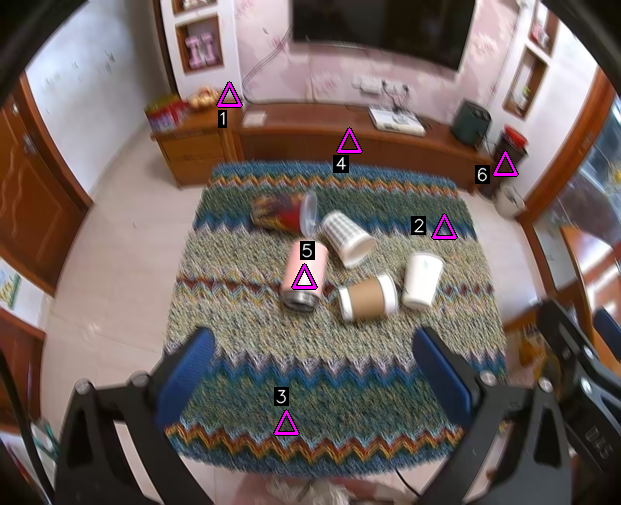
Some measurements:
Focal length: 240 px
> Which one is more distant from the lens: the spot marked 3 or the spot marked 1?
the spot marked 1
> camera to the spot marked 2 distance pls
about 49.7 centimetres
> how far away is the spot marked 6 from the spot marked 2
about 145.6 centimetres
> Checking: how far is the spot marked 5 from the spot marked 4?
about 116.9 centimetres
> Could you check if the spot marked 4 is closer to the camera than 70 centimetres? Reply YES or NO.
NO
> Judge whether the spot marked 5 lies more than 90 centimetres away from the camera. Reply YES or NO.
NO
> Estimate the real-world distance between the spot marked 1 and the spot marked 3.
about 169.0 centimetres
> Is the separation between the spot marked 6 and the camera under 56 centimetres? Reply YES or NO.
NO
